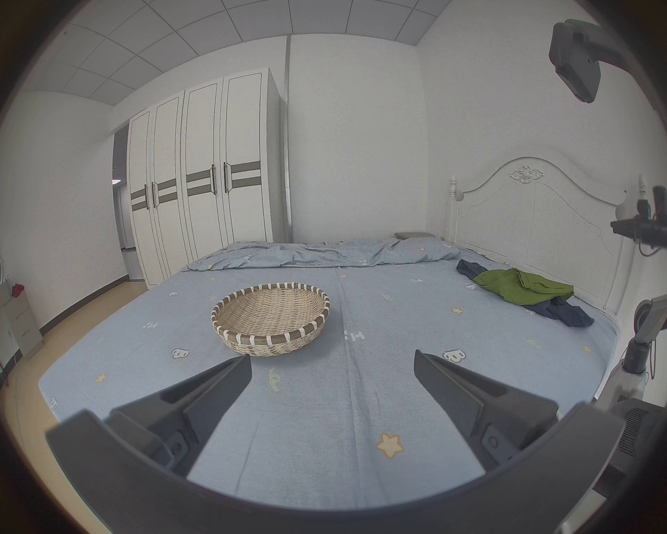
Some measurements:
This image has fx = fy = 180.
Estimate the camera's range to the point at (282, 107). No need to be exact. Reply in plain English. Answer: Measured from the camera, the point at (282, 107) is 1.4 metres away.
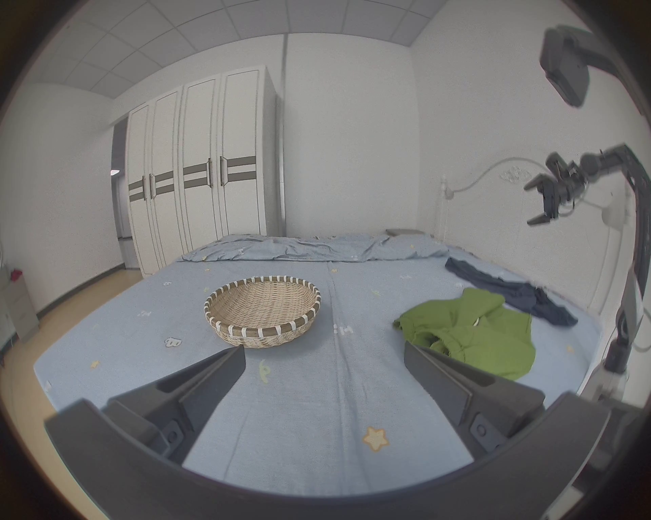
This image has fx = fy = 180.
Estimate the camera's range to the point at (193, 174). No need to be exact. Reply in plain English. Answer: Measured from the camera, the point at (193, 174) is 1.2 metres away.
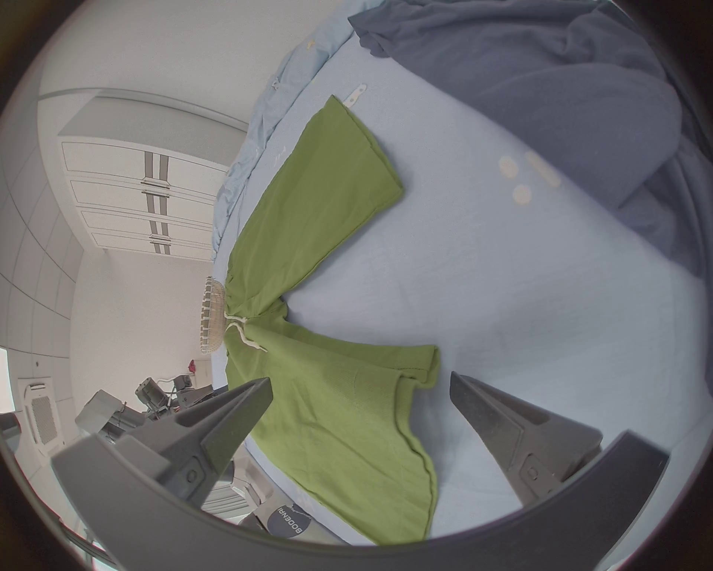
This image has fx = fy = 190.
Estimate the camera's range to the point at (293, 418). No need to be exact. Reply in plain English. Answer: Measured from the camera, the point at (293, 418) is 0.2 metres away.
